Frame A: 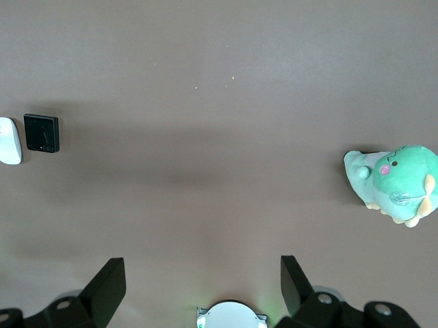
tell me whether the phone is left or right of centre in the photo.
left
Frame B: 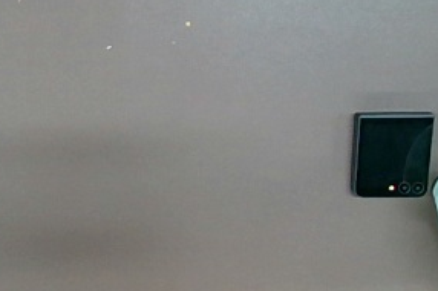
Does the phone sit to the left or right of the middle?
right
